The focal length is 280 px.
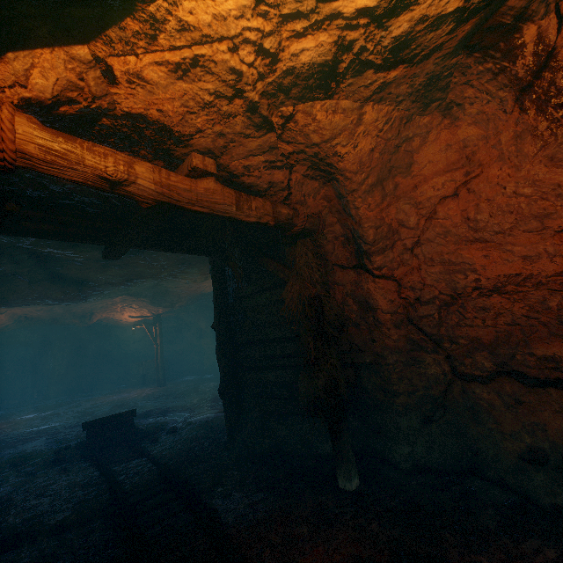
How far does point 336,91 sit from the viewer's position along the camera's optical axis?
2.93 m

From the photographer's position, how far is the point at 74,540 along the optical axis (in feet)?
11.9

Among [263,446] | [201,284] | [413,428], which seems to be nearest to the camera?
[413,428]

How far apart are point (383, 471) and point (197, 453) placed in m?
3.68

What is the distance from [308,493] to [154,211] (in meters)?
4.32

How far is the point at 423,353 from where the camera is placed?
3.96m

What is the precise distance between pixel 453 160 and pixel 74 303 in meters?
12.7

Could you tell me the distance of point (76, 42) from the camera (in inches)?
80.7

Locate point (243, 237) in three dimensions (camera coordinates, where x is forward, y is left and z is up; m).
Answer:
(5.92, 0.81, 0.92)

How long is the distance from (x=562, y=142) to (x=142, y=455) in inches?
332

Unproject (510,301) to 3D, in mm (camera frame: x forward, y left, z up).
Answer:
(3168, -2579, -223)

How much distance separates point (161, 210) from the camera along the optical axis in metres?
3.74

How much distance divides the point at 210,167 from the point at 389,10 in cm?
200

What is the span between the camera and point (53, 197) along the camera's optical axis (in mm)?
3936

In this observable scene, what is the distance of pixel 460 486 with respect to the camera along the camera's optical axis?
3564mm

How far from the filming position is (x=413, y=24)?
7.45ft

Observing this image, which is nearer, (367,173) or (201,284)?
(367,173)

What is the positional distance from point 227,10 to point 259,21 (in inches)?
10.1

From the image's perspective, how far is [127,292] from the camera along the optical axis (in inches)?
478

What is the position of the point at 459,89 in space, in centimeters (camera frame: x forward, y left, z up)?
(308, -195, 211)

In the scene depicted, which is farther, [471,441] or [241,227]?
[241,227]

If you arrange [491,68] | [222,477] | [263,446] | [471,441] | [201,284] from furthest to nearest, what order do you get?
[201,284]
[263,446]
[222,477]
[471,441]
[491,68]

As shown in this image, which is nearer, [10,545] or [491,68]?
[491,68]
